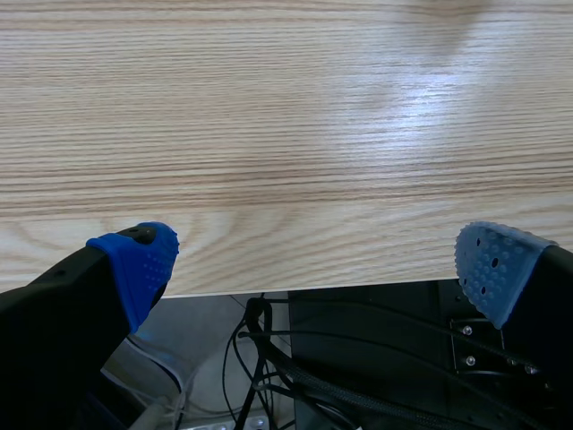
1. What's the range from the camera to the spot at pixel (218, 217)?
(A) 14.9cm
(B) 26.4cm
A
2. Which is nearer to us in this shot, the spot at pixel (158, 106) or the spot at pixel (551, 313)?
(A) the spot at pixel (551, 313)
(B) the spot at pixel (158, 106)
A
3. Tell me the distance from the viewpoint to the spot at pixel (280, 147).
(A) 15.5cm
(B) 7.6cm
(C) 31.4cm
(D) 63.7cm
A
4. how far is it the spot at pixel (184, 159) to the spot at pixel (100, 44)
(A) 6.6cm
(B) 1.0cm
(C) 1.9cm
(D) 3.6cm
A
5. Between the spot at pixel (158, 106) and the spot at pixel (269, 176), what's the distance?
(A) 5.8cm
(B) 8.2cm
A
6. Depth reading at the spot at pixel (184, 159)?
(A) 15.2cm
(B) 8.4cm
(C) 4.7cm
A
